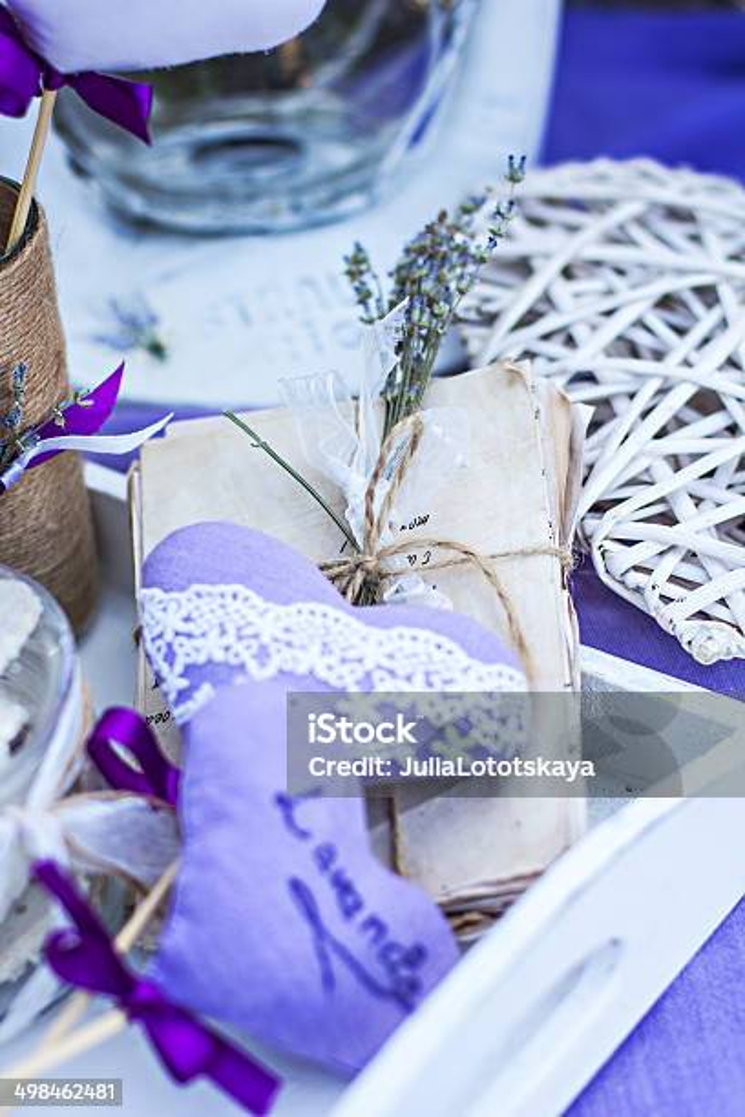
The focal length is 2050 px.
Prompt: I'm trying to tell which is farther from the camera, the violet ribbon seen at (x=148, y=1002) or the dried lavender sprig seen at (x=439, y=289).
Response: the dried lavender sprig

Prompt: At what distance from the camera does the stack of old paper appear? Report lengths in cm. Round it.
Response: 66 cm

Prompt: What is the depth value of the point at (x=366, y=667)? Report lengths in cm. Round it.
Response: 58 cm

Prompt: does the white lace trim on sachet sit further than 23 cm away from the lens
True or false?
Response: true

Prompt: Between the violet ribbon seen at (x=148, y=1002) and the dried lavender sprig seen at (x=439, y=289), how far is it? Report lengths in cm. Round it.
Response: 27 cm

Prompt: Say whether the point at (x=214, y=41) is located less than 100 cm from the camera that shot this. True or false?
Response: true

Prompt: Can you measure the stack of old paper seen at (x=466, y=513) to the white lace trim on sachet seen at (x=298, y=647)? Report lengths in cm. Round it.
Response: 10 cm

